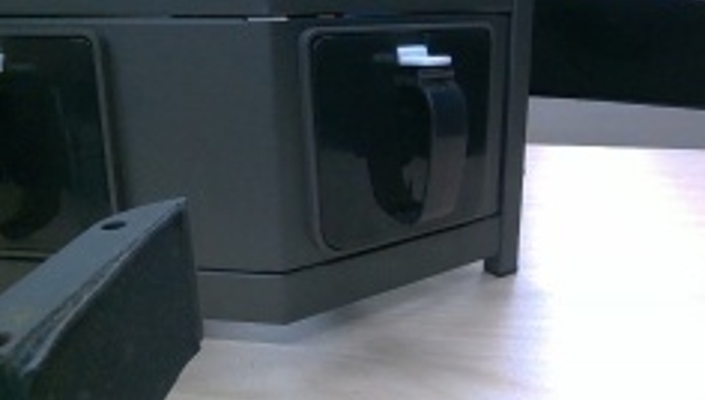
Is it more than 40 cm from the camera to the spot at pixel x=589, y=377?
no
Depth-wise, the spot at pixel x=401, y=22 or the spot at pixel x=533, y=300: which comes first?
the spot at pixel x=401, y=22
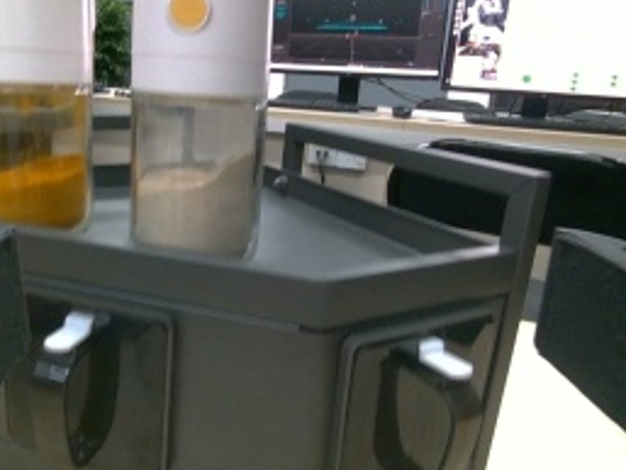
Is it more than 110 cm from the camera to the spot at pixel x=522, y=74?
yes
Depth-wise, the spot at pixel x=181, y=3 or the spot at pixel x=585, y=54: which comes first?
the spot at pixel x=181, y=3
